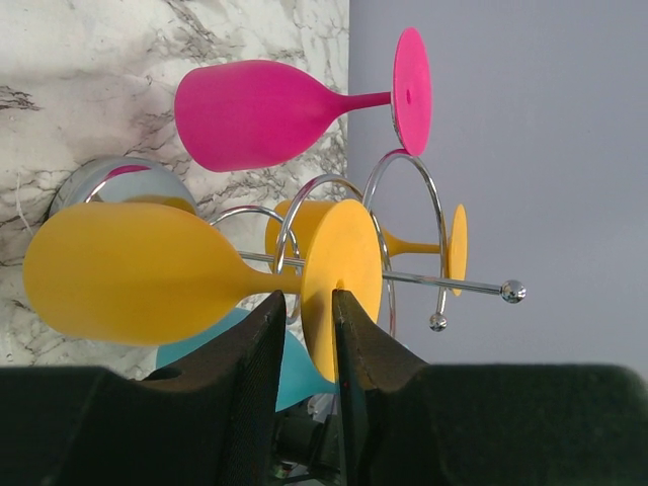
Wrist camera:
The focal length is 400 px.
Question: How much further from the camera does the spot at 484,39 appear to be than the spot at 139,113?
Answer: 336 mm

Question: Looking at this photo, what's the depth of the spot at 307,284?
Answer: 134 mm

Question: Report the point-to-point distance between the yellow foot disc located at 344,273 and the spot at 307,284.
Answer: 30 mm

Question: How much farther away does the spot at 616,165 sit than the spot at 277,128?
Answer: 352 mm

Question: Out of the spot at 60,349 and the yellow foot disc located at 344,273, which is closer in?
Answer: the yellow foot disc located at 344,273

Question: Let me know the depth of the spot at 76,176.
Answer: 290 mm

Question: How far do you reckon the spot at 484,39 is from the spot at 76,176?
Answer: 671 mm

